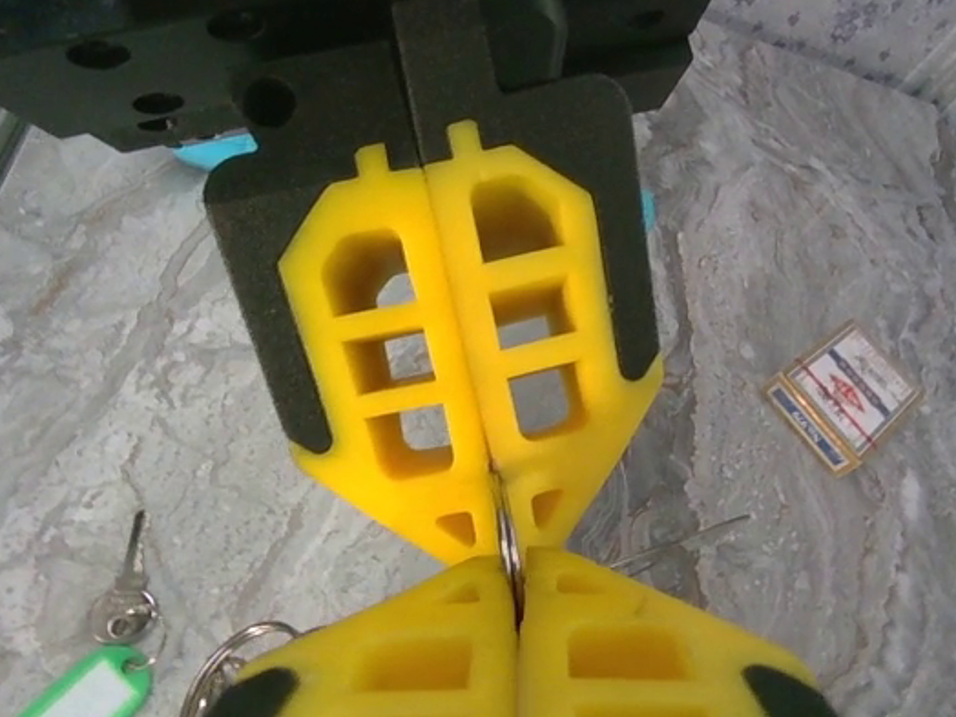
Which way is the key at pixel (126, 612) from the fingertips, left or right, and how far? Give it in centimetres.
About 12.0 cm left.

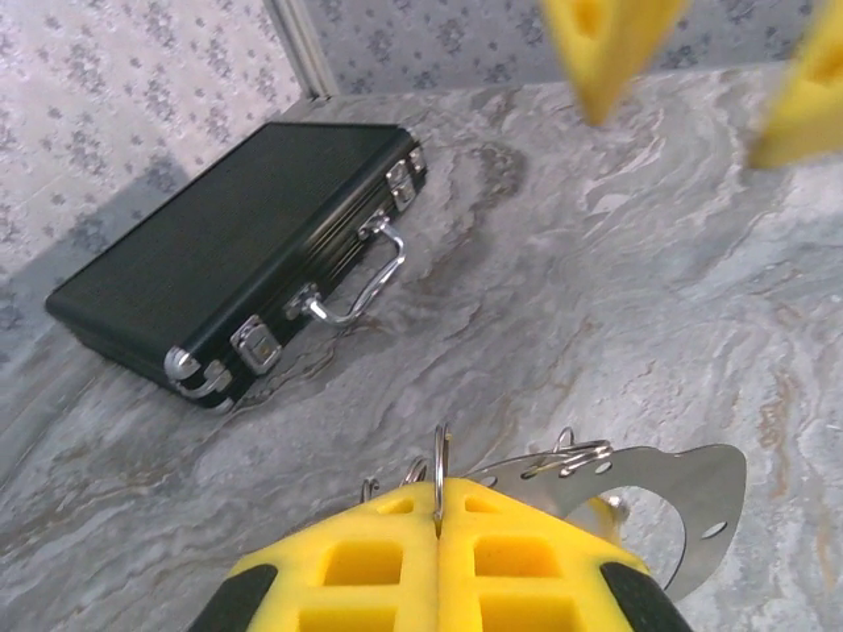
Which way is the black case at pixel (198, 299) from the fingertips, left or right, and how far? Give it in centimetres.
About 16.7 cm left.

